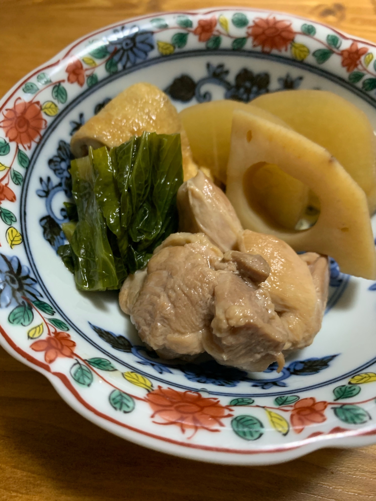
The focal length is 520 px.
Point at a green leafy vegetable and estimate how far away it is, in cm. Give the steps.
Location: (120, 209)
Edge pixels: (80, 288), (160, 135)
Span in the image = √((160 − 80)² + (288 − 135)²) = 173 px
Actual span ≈ 6.4 cm
Depth = focal length × actual span / span in the image = 520 × 6.4 / 173 = 19.2 cm
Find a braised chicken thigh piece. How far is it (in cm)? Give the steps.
Location: (226, 289)
Edge pixels: (129, 275), (322, 316)
Span in the image = √((322 − 129)² + (316 − 275)²) = 197 px
Actual span ≈ 6.8 cm
Depth = focal length × actual span / span in the image = 520 × 6.8 / 197 = 17.9 cm
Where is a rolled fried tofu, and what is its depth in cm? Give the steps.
Location: (133, 123)
Edge pixels: (73, 134), (181, 122)
Span in the image = √((181 − 73)² + (134 − 122)²) = 109 px
Actual span ≈ 4.3 cm
Depth = focal length × actual span / span in the image = 520 × 4.3 / 109 = 20.5 cm
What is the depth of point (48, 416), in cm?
17.5
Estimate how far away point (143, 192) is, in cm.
19.6
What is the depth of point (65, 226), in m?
0.199
